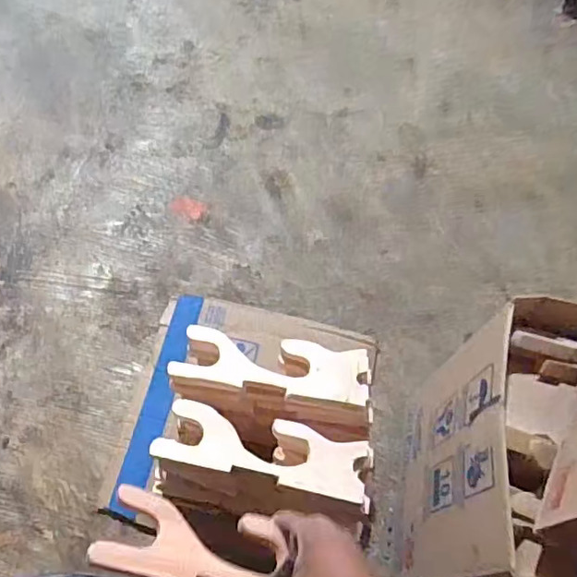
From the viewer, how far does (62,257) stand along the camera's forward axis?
0.872m

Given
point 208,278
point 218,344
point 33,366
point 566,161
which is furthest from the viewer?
point 566,161

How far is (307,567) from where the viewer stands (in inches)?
16.61

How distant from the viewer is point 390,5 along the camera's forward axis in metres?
1.366

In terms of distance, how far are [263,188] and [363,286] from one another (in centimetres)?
25.0

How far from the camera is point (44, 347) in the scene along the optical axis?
2.542 feet

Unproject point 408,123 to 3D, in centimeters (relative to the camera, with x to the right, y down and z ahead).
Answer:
(21.0, -29.8, 117.3)

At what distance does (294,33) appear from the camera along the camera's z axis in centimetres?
127.6

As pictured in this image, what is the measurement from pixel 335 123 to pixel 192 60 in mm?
316

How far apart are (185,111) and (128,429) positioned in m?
0.639

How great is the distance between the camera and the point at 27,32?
1169 mm

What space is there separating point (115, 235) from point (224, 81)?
41.9cm

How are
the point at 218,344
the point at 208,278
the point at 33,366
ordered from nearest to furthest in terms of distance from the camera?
the point at 218,344 < the point at 33,366 < the point at 208,278

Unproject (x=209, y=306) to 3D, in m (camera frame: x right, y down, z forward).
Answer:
(-0.126, 0.030, 0.855)

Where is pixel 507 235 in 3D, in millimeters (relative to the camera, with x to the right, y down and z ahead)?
(361, -78, 1070)

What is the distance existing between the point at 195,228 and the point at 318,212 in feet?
0.694

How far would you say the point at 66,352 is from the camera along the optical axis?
777 mm

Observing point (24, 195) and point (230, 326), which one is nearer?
point (230, 326)

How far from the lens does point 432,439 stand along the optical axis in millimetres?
670

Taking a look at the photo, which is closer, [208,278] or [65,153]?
[208,278]

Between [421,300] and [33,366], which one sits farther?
[421,300]

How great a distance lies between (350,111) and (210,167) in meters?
0.298

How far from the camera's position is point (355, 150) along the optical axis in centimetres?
110.7
